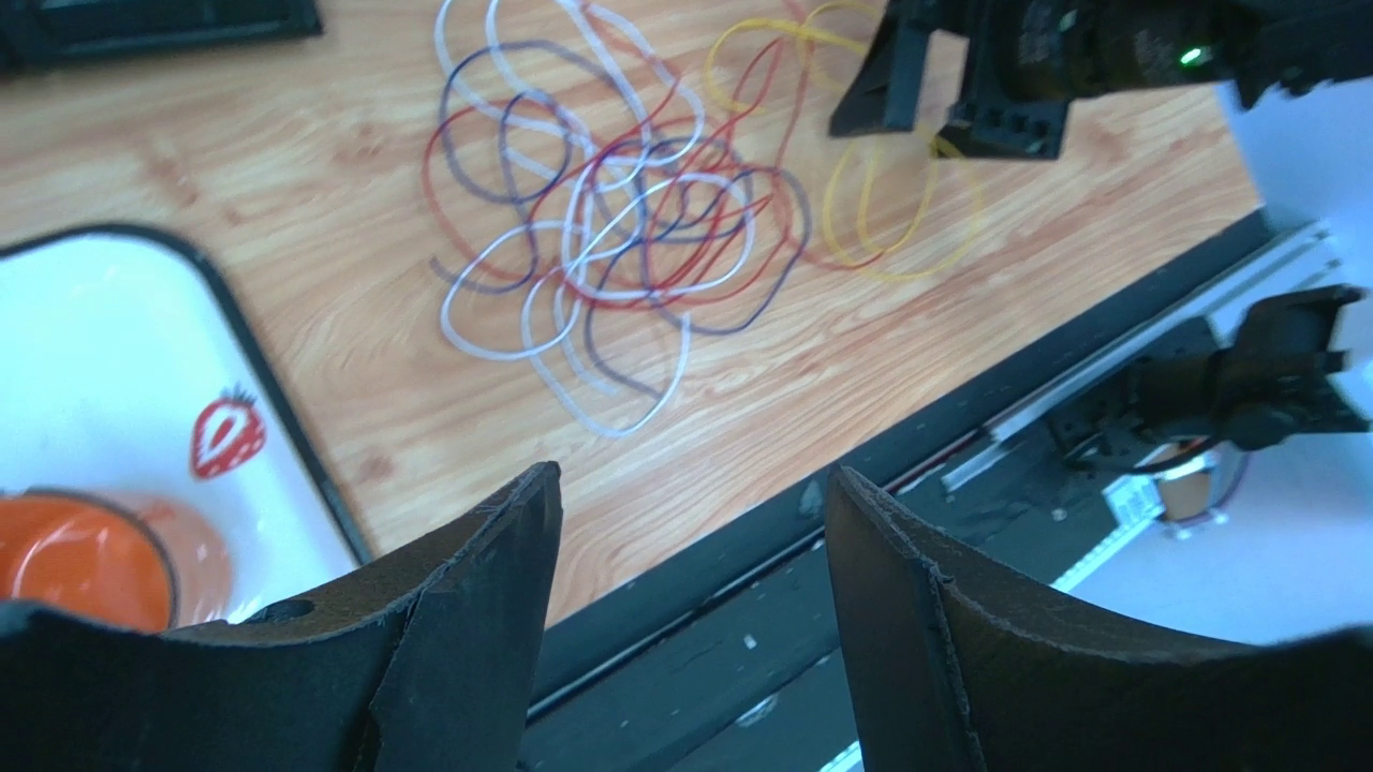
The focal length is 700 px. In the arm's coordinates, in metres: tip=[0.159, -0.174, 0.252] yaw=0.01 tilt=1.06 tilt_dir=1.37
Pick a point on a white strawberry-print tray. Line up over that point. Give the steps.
White strawberry-print tray: at (145, 411)
Spot straight below the gripper: (539, 490)
Gap right in the image ≈ -0.181 m
Gap up in the image ≈ 0.034 m
Image right, in the arm's axes = (cos(yaw), sin(yaw)) = (cos(0.01), sin(0.01)) = (1.000, 0.010)
Image up, in the arm's axes = (-sin(yaw), cos(yaw)) = (-0.010, 1.000)
Move = gap right * image right + gap up * image up = -0.181 * (1.000, 0.010) + 0.034 * (-0.010, 1.000) = (-0.181, 0.032) m
Goal = tip + move = (0.159, -0.174) + (-0.181, 0.032) = (-0.022, -0.142) m
Distance to move = sqrt((-0.181)^2 + 0.032^2) = 0.184 m
Already lined up (within 0.02 m)? 0.184 >= 0.02, so no
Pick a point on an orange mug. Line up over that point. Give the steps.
Orange mug: at (116, 555)
Spot straight below the gripper: (539, 490)
Gap right in the image ≈ -0.181 m
Gap up in the image ≈ -0.030 m
Image right, in the arm's axes = (cos(yaw), sin(yaw)) = (cos(0.01), sin(0.01)) = (1.000, 0.010)
Image up, in the arm's axes = (-sin(yaw), cos(yaw)) = (-0.010, 1.000)
Move = gap right * image right + gap up * image up = -0.181 * (1.000, 0.010) + (-0.030) * (-0.010, 1.000) = (-0.181, -0.032) m
Goal = tip + move = (0.159, -0.174) + (-0.181, -0.032) = (-0.022, -0.206) m
Distance to move = sqrt((-0.181)^2 + (-0.032)^2) = 0.184 m
Already lined up (within 0.02 m)? 0.184 >= 0.02, so no
